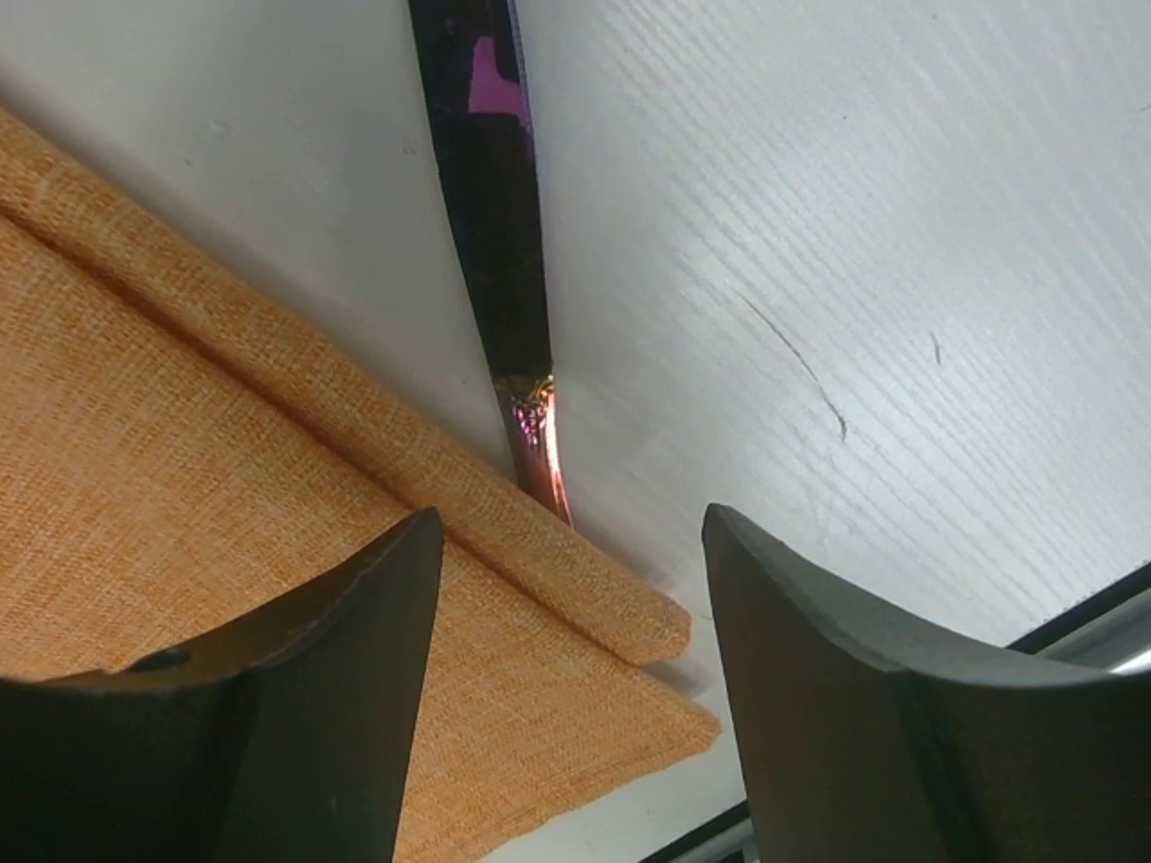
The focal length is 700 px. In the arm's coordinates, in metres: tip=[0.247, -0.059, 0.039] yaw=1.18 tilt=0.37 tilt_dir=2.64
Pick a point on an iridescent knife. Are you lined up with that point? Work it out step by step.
Iridescent knife: pixel (470, 53)
Going straight down, the gripper lands at: (571, 449)
Offset right in the image: about -0.019 m
Offset up in the image: about 0.091 m
Image right, in the arm's axes = (cos(yaw), sin(yaw)) = (cos(1.18), sin(1.18)) = (0.381, 0.925)
Image up, in the arm's axes = (-sin(yaw), cos(yaw)) = (-0.925, 0.381)
Move = offset right * image right + offset up * image up = -0.019 * (0.381, 0.925) + 0.091 * (-0.925, 0.381) = (-0.091, 0.017) m
Goal = tip + move = (0.247, -0.059) + (-0.091, 0.017) = (0.156, -0.042) m
Distance to move = sqrt((-0.091)^2 + 0.017^2) = 0.093 m
Lined up (within 0.02 m)? 0.093 >= 0.02, so no
